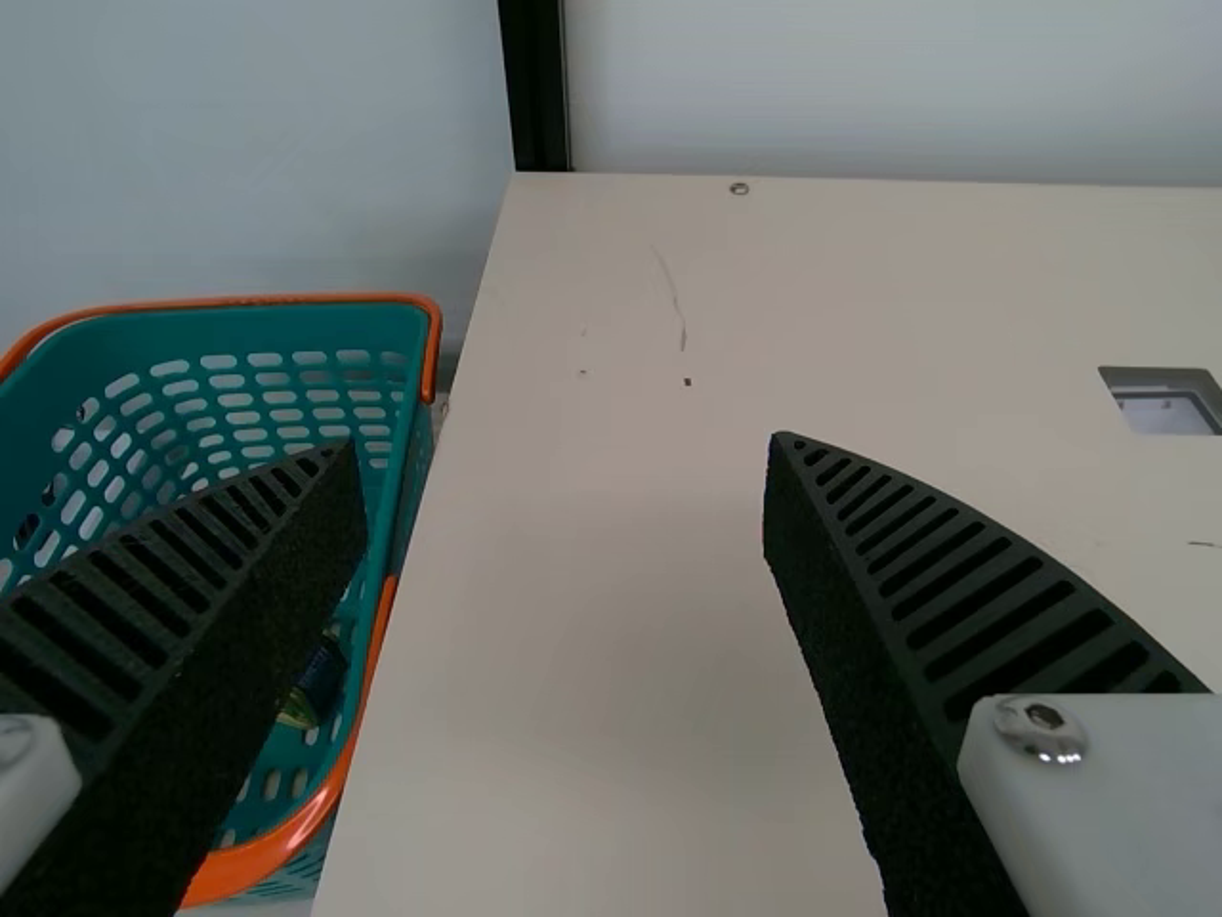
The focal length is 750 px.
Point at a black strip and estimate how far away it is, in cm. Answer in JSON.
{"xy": [548, 132], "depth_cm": 53.8}
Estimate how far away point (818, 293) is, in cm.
45.5
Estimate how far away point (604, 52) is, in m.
0.54
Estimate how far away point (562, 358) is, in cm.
41.6
